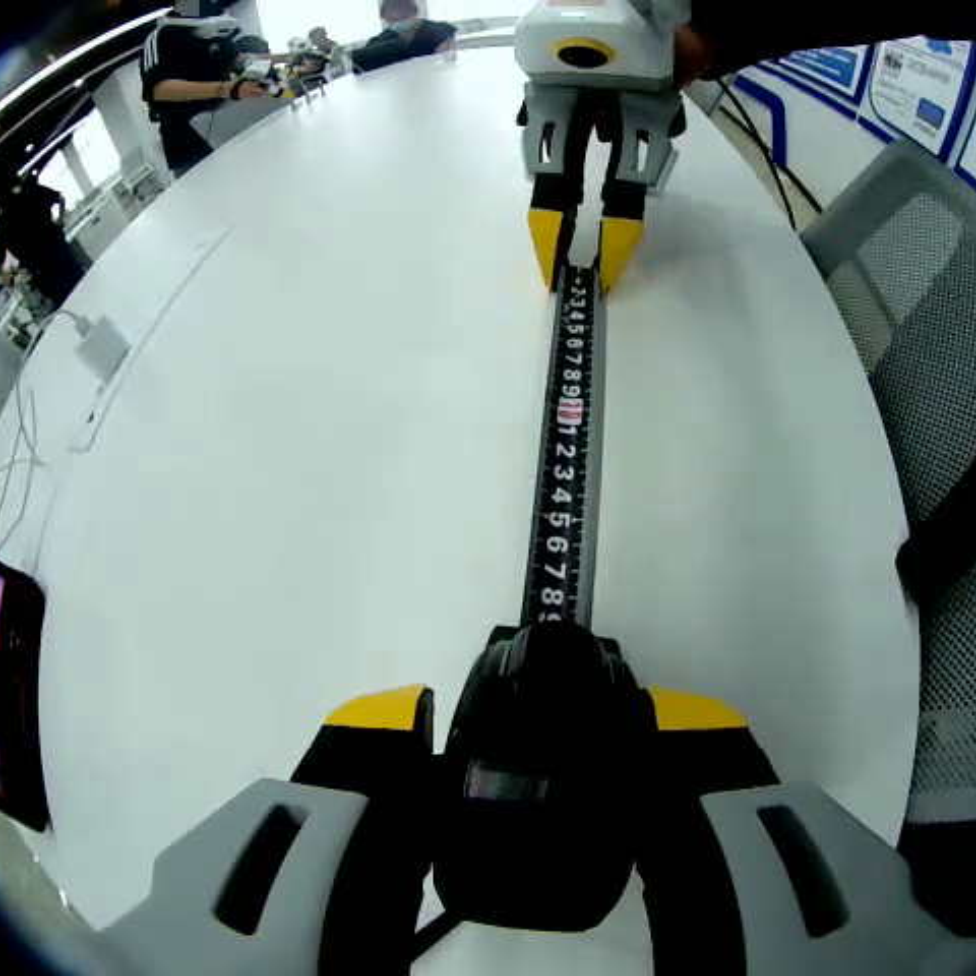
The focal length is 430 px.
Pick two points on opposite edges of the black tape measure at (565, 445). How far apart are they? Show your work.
True size ≈ 2.6 cm
Opposite edges: (542, 443), (599, 449)
Apparent size = √((599 − 542)² + (449 − 443)²) = 57 px
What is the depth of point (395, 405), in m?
0.208
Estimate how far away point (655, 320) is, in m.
0.234
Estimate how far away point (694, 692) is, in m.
0.159
